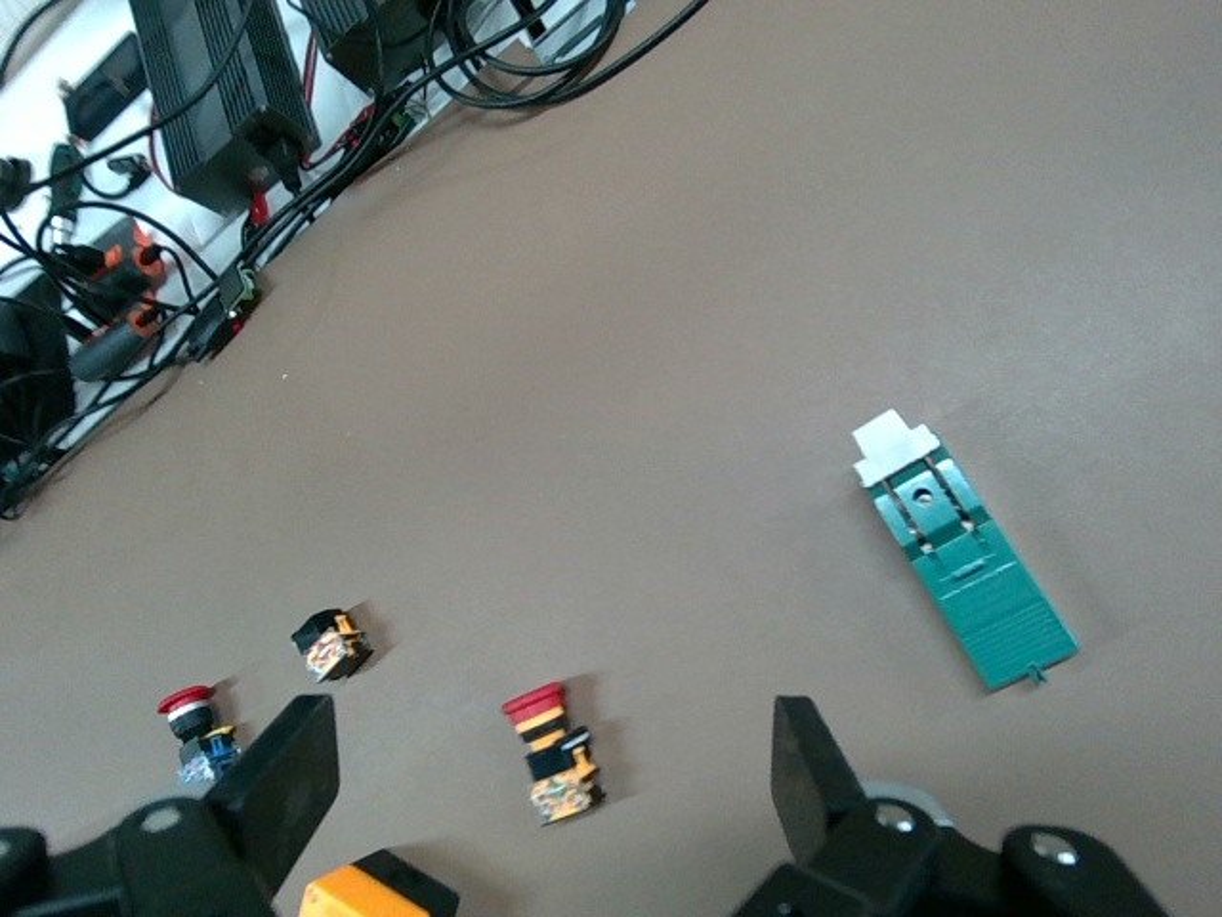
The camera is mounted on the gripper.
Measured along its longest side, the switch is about 14 cm.
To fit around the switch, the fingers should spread 4 cm.
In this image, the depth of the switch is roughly 35 cm.
